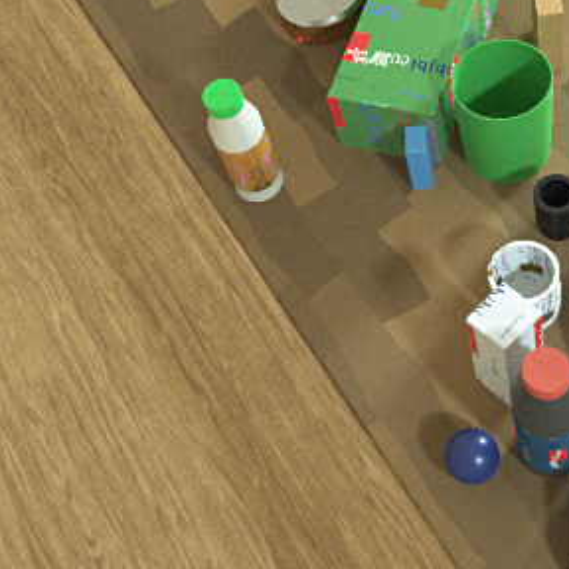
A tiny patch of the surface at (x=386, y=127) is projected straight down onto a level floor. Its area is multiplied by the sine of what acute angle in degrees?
0 degrees
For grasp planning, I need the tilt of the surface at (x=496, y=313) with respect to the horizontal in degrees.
0 degrees
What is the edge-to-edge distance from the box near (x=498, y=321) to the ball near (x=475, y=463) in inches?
1.2 inches
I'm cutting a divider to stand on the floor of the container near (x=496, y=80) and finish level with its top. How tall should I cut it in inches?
3.6 inches
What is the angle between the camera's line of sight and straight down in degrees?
30 degrees
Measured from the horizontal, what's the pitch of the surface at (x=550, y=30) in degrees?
90 degrees
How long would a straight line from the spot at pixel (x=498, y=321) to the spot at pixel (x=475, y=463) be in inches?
4.1 inches
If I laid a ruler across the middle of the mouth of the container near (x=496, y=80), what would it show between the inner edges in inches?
3.0 inches
